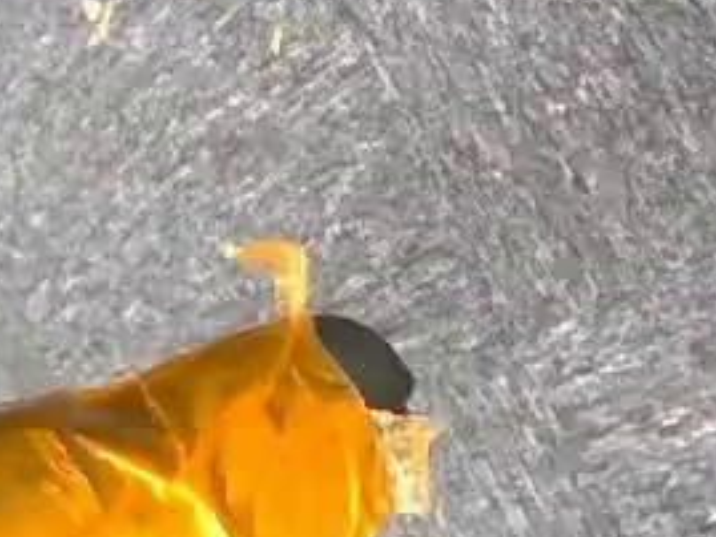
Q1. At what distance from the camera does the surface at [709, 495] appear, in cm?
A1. I'd say 99 centimetres.

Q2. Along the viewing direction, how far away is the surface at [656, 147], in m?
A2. That's 0.94 metres.

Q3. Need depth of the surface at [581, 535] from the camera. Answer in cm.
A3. Depth: 108 centimetres.

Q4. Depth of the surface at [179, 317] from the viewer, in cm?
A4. Its depth is about 135 centimetres.

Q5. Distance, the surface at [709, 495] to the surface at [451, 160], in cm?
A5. Around 38 centimetres, point to point.

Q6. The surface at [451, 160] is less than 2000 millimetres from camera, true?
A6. yes

